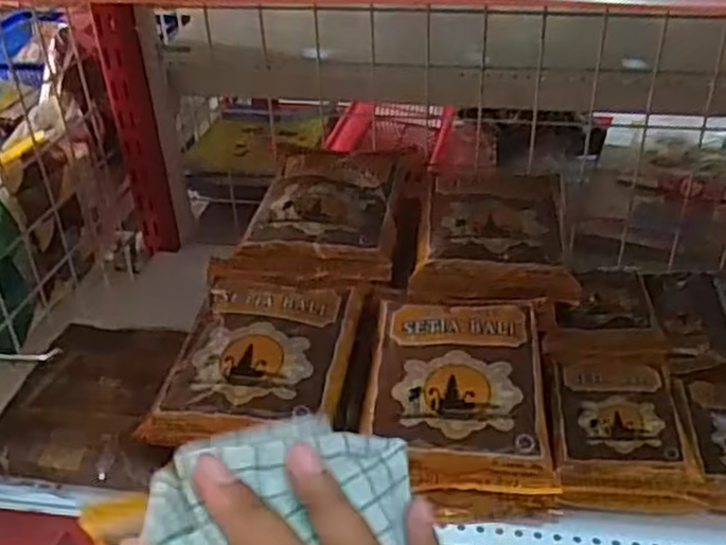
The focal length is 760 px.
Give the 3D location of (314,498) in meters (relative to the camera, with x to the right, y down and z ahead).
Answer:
(-0.018, 0.083, 0.278)

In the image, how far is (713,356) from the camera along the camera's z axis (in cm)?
57.8

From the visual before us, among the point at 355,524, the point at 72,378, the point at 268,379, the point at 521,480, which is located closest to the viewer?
the point at 355,524

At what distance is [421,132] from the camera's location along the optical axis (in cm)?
101.0

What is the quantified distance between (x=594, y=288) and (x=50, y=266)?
1.557 ft

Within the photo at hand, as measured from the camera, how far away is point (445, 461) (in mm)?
495

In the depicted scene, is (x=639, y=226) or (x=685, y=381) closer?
(x=685, y=381)

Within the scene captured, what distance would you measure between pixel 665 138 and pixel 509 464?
67.3 cm

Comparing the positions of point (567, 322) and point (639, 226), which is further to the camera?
point (639, 226)

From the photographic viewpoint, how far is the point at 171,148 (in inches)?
30.57

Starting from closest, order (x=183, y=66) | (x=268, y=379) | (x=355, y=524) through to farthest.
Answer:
(x=355, y=524) < (x=268, y=379) < (x=183, y=66)

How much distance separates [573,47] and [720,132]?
450 mm

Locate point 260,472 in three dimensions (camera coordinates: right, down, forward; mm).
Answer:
(-39, 75, 286)

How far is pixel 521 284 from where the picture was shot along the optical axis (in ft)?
1.987

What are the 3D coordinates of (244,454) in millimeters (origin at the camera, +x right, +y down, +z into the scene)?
(-45, 69, 287)

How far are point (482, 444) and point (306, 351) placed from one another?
0.144 meters

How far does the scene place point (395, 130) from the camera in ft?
3.324

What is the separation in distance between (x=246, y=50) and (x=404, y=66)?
0.147 meters

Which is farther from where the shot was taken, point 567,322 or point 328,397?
point 567,322

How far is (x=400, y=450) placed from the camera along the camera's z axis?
12.85 inches

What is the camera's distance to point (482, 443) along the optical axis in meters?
0.496

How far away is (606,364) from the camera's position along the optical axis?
0.571 m
